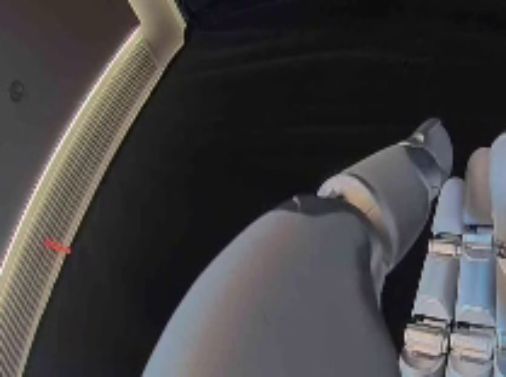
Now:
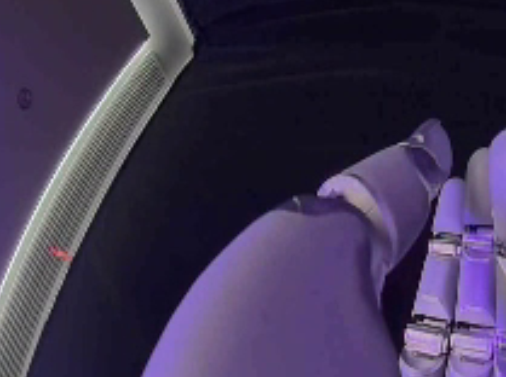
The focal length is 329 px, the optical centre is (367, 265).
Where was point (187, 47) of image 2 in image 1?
[178, 32]
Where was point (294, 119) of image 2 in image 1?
[286, 102]
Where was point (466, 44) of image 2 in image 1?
[458, 23]
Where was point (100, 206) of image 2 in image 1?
[94, 196]
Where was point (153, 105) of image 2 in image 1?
[146, 92]
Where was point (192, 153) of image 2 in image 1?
[185, 139]
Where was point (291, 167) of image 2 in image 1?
[283, 150]
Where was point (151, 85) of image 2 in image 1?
[142, 72]
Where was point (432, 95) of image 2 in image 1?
[425, 76]
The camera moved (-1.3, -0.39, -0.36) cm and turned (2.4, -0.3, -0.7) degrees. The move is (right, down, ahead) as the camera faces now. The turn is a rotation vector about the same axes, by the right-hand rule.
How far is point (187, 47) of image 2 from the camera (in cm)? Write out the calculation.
In image 1: (178, 32)
Lens distortion: too large to triangulate
Depth ~ 128.6 cm
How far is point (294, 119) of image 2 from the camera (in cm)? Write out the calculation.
In image 1: (286, 102)
Lens distortion: too large to triangulate
Depth ~ 96.6 cm
